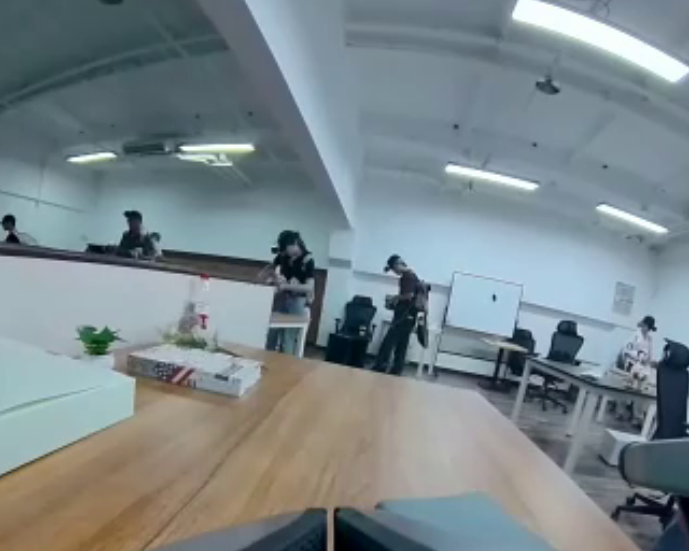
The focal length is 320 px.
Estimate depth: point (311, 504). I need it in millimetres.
268 millimetres
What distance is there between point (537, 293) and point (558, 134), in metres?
2.482 metres
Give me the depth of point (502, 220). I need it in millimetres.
5155 millimetres
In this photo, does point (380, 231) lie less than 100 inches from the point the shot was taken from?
No
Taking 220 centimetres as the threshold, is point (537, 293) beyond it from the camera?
Yes
